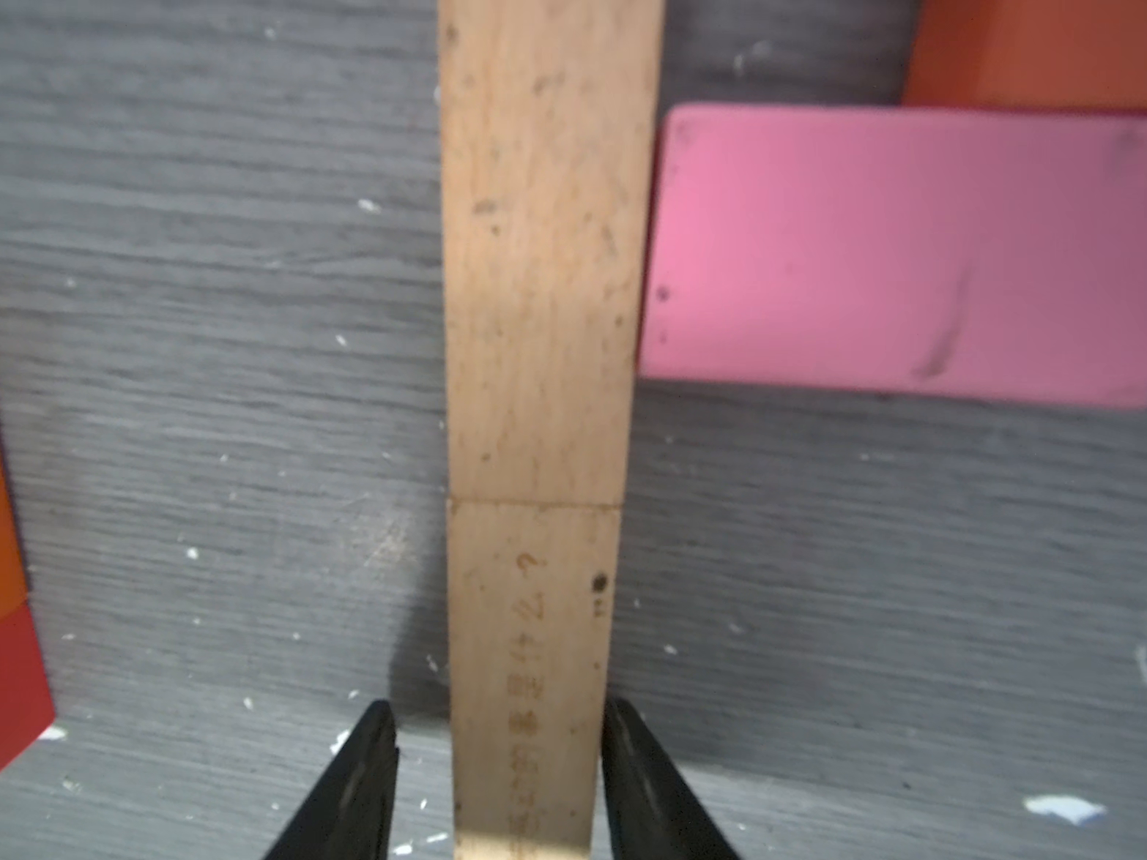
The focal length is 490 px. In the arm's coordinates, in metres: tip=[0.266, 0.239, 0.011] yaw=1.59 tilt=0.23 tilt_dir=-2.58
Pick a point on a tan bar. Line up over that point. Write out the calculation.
Tan bar: at (531, 647)
Going straight down, the gripper lands at: (513, 722)
Error right in the picture ~ 0.005 m
Error up in the picture ~ 0.029 m
Picture right, in the arm's axes = (cos(yaw), sin(yaw)) = (cos(1.59), sin(1.59)) = (-0.019, 1.000)
Picture up, in the arm's axes = (-sin(yaw), cos(yaw)) = (-1.000, -0.019)
Move = error right * picture right + error up * picture up = 0.005 * (-0.019, 1.000) + 0.029 * (-1.000, -0.019) = (-0.029, 0.004) m
Target = tip + move = (0.266, 0.239) + (-0.029, 0.004) = (0.237, 0.243) m
Length of the move = sqrt((-0.029)**2 + 0.004**2) = 0.029 m
Already lined up (within 0.02 m)? 0.029 >= 0.02, so no
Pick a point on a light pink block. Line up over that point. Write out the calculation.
Light pink block: at (936, 250)
Going straight down, the gripper lands at: (513, 722)
Error right in the picture ~ 0.050 m
Error up in the picture ~ 0.079 m
Picture right, in the arm's axes = (cos(yaw), sin(yaw)) = (cos(1.59), sin(1.59)) = (-0.019, 1.000)
Picture up, in the arm's axes = (-sin(yaw), cos(yaw)) = (-1.000, -0.019)
Move = error right * picture right + error up * picture up = 0.050 * (-0.019, 1.000) + 0.079 * (-1.000, -0.019) = (-0.080, 0.048) m
Target = tip + move = (0.266, 0.239) + (-0.080, 0.048) = (0.186, 0.287) m
Length of the move = sqrt((-0.080)**2 + 0.048**2) = 0.093 m
Already lined up (within 0.02 m)? 0.093 >= 0.02, so no
